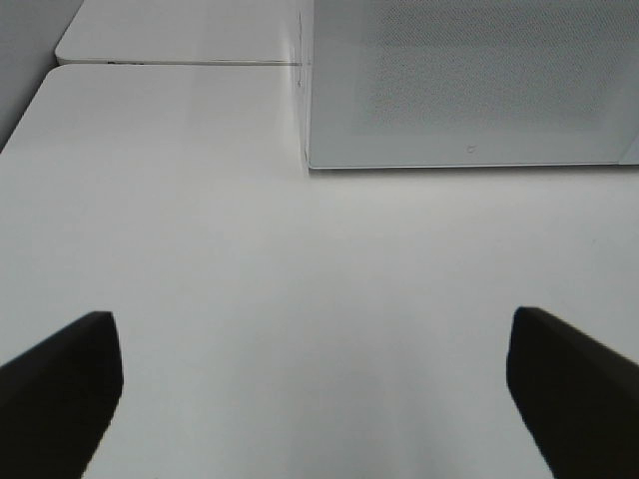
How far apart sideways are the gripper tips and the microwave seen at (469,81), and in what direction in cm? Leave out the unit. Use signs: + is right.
14.0
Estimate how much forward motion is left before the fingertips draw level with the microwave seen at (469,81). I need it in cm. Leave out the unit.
34.9
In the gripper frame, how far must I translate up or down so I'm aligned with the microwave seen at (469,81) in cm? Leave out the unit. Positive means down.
-3.0
